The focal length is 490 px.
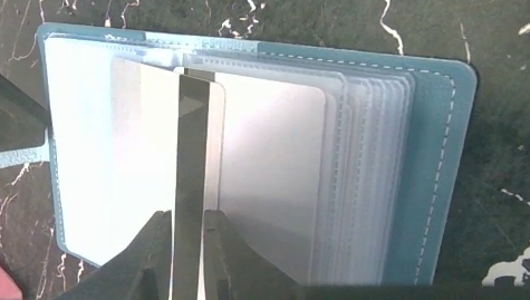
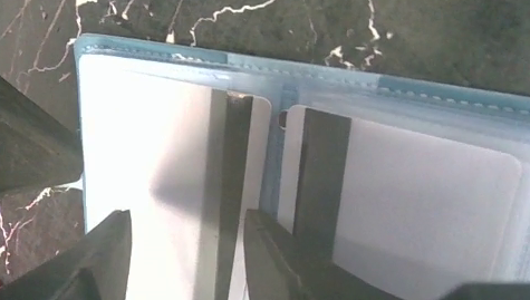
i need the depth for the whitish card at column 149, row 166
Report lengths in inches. 6.4
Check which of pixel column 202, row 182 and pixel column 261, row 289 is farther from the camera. pixel column 202, row 182
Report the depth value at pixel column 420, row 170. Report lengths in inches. 4.5
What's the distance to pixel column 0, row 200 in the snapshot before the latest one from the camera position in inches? 9.7
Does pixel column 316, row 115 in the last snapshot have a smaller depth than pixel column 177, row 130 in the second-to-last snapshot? yep
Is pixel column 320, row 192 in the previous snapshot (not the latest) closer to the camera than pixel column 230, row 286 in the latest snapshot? yep
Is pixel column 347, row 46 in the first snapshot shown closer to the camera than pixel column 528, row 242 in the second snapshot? nope
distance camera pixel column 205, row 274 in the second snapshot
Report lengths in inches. 6.6
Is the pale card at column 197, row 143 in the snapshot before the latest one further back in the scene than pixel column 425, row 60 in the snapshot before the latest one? yep
